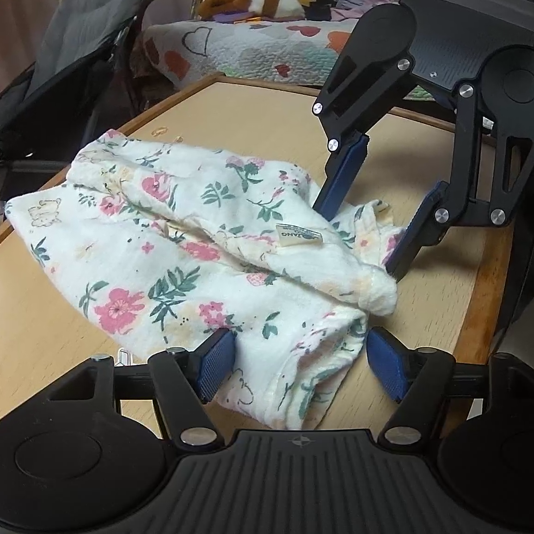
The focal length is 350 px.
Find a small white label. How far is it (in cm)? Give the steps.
Position in the image: (298, 236)
Opposite edges: (277, 235), (322, 235)
Size in pixels = 322 - 277 = 45 px
Real size ≈ 2.1 cm
Distance = focal length · real size / size in pixels = 350 · 2.1 / 45 = 16.3 cm
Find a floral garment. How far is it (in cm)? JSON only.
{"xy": [196, 252], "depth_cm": 17.4}
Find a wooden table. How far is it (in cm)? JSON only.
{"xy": [21, 321], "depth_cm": 17.2}
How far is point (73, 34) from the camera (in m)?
0.709
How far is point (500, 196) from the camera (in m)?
0.131
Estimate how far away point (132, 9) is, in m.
0.594
